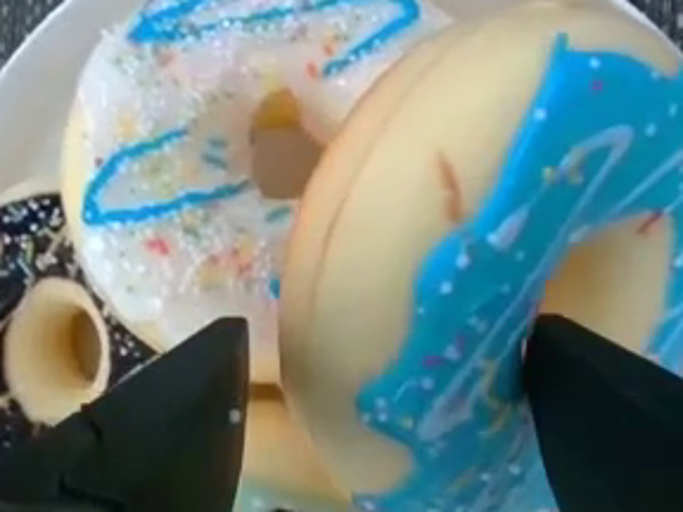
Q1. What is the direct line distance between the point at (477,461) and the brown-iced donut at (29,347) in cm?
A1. 10.0 cm.

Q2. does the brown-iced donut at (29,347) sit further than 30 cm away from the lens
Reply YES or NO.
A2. NO.

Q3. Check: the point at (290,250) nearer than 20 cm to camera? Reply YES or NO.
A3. YES.

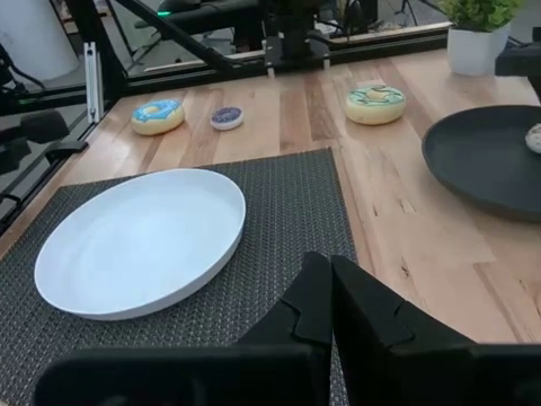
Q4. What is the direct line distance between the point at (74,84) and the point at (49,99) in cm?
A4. 5.6 cm.

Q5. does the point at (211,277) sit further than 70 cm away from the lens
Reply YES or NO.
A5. NO.

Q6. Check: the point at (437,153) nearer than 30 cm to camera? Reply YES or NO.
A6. NO.

